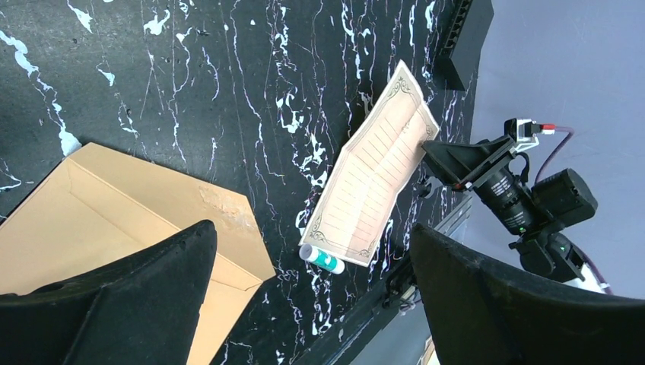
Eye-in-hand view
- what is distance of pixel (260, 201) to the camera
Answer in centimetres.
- The camera is 33.0 centimetres from pixel (260, 201).
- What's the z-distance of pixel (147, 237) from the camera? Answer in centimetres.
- It's about 25.2 centimetres away.
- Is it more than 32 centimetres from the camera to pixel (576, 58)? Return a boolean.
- true
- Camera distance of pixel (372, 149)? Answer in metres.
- 0.440 metres, roughly.
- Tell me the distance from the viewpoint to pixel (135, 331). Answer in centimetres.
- Close to 8.3 centimetres.
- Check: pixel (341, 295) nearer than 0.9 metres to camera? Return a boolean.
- true
